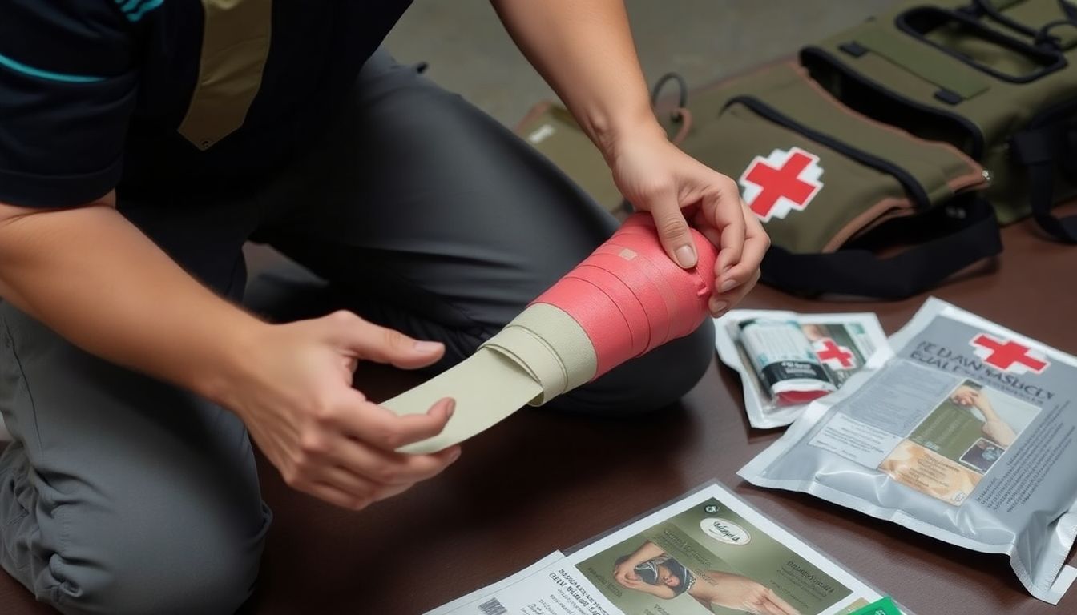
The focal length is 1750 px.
Q: To grasp the gauze roll @ (573, 331), what opening width is needed?
A: about 6.5 centimeters
